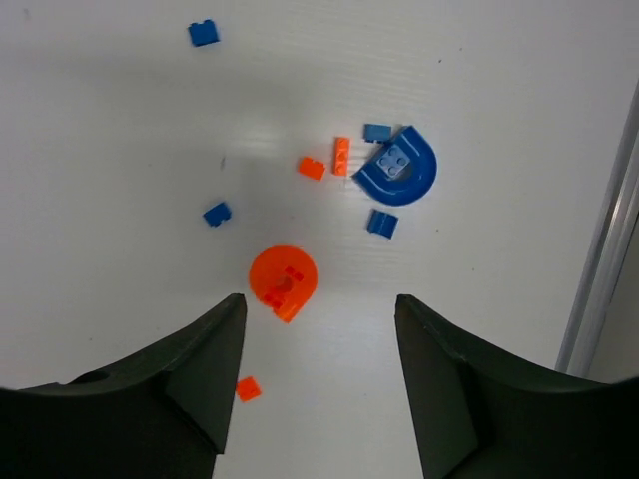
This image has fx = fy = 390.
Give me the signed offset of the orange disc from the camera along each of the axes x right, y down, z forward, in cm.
-3.0, 2.2, 27.0
